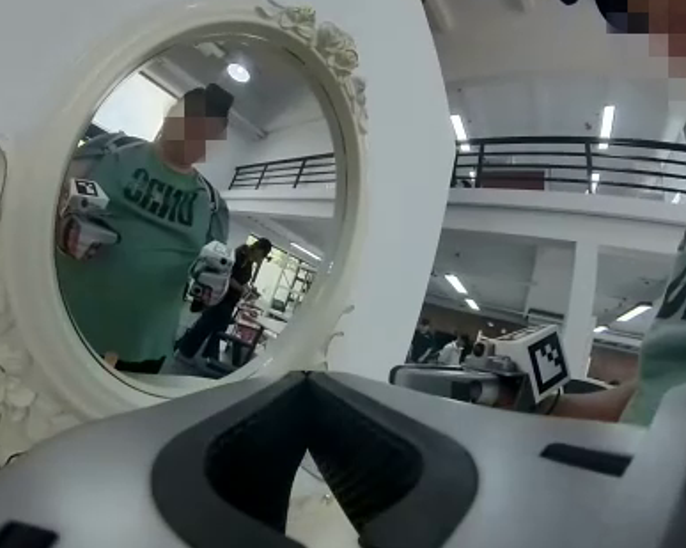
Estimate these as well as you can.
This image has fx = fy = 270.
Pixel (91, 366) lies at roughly 22.4 cm from the camera.
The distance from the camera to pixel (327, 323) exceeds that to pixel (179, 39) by 32.2 cm.
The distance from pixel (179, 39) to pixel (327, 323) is 51.2 cm.
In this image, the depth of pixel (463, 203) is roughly 282.9 cm.
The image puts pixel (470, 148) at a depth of 319.0 cm.
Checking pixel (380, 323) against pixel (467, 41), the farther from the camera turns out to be pixel (467, 41).
